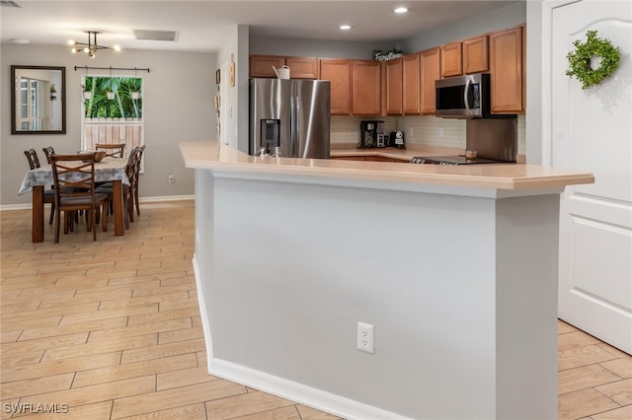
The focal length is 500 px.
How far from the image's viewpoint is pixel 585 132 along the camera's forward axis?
300 cm

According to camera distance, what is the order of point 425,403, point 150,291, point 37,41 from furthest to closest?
point 37,41 → point 150,291 → point 425,403

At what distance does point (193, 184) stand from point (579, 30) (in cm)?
671

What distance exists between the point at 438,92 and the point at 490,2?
99 centimetres

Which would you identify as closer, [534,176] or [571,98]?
[534,176]

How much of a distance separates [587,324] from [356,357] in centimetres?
180

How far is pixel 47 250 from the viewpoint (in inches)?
197

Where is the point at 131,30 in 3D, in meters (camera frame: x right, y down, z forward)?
(-2.28, -2.23, 6.12)

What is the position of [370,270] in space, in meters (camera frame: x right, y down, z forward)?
(0.21, 0.24, 1.94)

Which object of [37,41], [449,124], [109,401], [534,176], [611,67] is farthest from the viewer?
[37,41]

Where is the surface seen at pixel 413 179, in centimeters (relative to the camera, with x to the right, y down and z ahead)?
(33, -10, 166)

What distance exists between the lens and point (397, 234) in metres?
1.85

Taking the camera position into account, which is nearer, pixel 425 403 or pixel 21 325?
pixel 425 403

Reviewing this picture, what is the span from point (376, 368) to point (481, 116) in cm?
341

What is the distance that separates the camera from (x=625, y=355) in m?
2.74

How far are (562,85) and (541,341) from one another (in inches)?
80.8

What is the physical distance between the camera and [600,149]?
2889mm

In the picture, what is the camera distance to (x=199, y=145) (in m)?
3.72

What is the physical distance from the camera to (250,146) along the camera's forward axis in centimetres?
594

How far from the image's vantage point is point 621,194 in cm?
277

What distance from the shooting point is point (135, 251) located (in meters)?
5.00

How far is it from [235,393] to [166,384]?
1.22 ft
